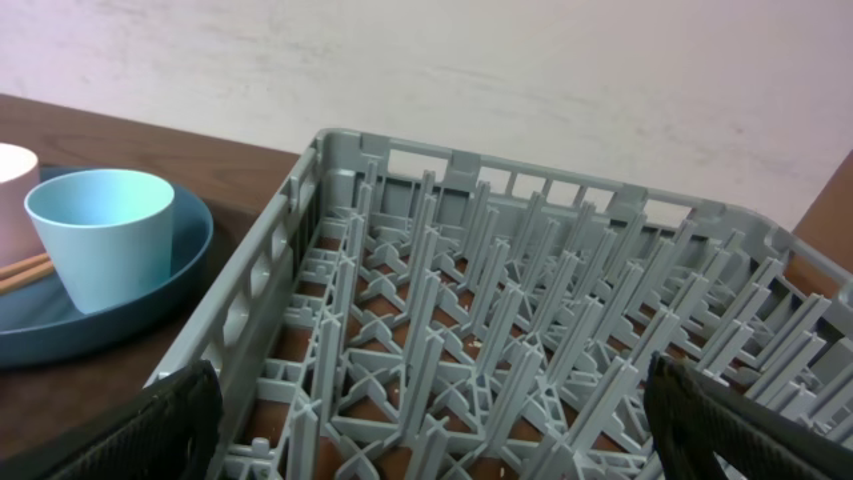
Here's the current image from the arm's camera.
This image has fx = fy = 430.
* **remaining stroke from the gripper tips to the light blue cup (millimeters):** 198
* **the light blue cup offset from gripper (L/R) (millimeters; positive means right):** -220
